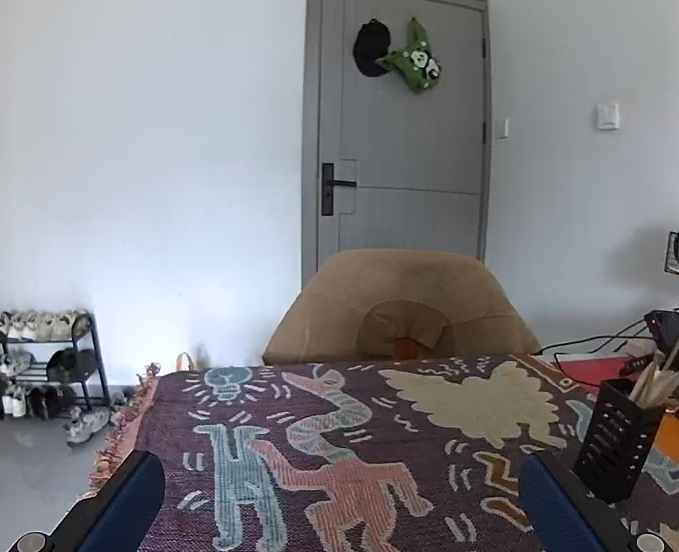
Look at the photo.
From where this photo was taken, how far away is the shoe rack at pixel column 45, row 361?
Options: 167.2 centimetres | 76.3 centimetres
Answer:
167.2 centimetres
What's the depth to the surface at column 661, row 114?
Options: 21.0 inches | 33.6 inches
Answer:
33.6 inches
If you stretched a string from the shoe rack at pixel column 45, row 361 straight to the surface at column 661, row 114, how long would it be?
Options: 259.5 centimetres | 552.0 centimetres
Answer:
259.5 centimetres
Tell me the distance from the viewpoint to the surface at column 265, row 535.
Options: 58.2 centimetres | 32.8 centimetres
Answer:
32.8 centimetres
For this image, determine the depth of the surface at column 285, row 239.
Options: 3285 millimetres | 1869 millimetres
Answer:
1869 millimetres
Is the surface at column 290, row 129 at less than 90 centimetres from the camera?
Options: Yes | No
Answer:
No
